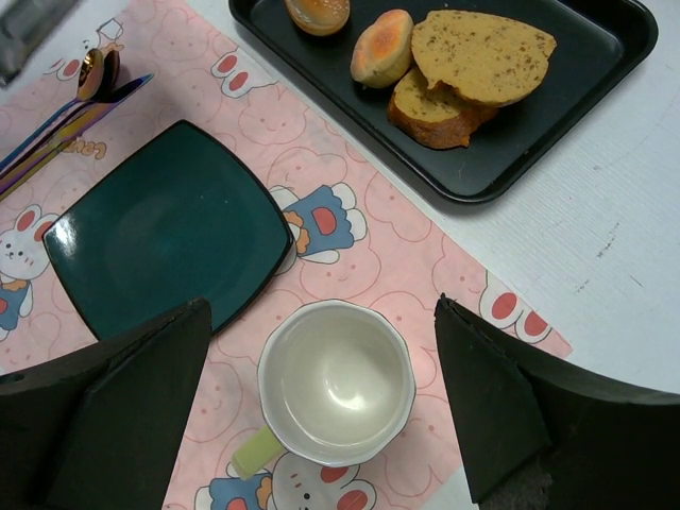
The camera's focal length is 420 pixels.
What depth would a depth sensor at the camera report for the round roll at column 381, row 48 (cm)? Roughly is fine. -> 34 cm
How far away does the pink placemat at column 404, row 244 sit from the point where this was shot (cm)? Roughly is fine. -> 34 cm
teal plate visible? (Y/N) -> Y
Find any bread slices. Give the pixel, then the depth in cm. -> column 483, row 53, 33 cm
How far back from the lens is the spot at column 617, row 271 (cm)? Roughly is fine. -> 31 cm
